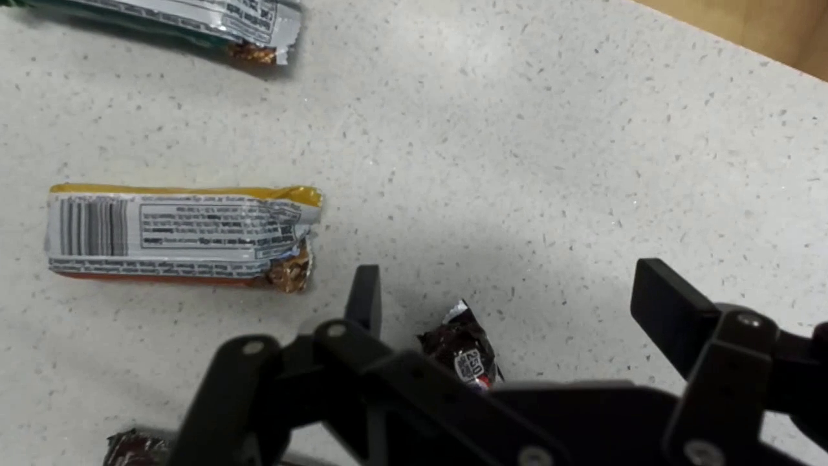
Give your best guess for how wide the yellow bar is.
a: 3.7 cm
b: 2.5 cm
a
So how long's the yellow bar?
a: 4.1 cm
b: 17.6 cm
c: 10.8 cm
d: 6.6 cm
c
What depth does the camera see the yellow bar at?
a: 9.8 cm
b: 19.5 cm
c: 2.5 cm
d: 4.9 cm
b
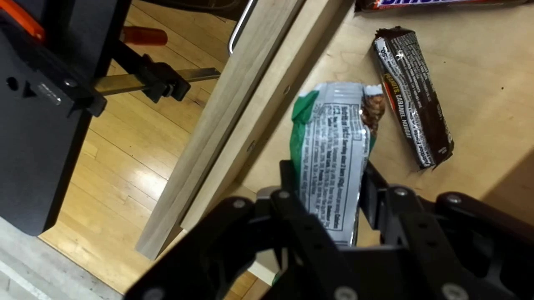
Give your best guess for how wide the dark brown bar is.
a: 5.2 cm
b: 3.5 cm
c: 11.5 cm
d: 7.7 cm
b
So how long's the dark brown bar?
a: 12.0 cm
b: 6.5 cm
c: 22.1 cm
a
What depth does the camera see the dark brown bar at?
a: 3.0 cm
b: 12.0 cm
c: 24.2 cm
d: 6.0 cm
c
